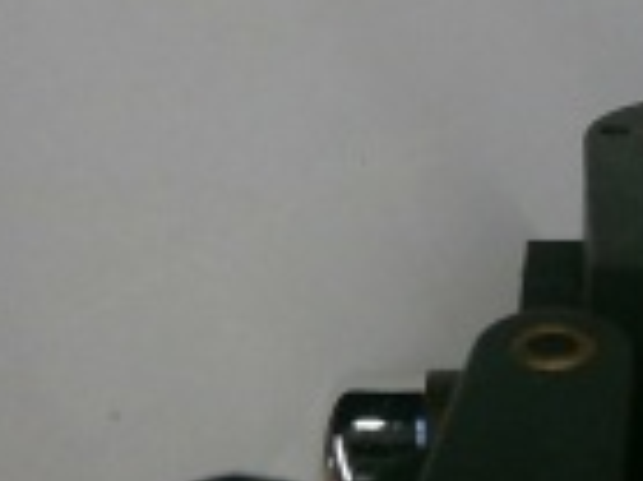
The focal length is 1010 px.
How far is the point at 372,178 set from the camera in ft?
0.453

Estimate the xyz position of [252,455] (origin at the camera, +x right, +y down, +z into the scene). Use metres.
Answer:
(-0.007, 0.025, 0.128)

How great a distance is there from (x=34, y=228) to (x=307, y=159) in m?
0.036

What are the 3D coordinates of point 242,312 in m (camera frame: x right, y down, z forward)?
(-0.009, 0.009, 0.135)

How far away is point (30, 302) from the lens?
0.141 metres

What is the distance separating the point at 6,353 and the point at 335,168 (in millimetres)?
46

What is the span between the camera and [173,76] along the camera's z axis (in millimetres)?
150

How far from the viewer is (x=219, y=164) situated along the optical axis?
0.470 feet

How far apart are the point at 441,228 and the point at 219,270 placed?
2.9 cm

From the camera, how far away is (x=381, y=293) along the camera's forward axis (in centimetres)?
13.2

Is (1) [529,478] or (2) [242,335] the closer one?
(1) [529,478]

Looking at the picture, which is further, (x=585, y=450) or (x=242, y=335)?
(x=242, y=335)

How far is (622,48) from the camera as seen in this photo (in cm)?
13.8

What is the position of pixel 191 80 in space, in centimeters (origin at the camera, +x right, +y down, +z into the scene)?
(-1.7, -2.3, 14.9)

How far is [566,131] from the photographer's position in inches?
5.30

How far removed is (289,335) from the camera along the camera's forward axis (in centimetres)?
13.2

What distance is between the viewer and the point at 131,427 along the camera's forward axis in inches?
5.22

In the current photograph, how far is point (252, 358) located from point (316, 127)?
33 millimetres

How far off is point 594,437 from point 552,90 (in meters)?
0.084
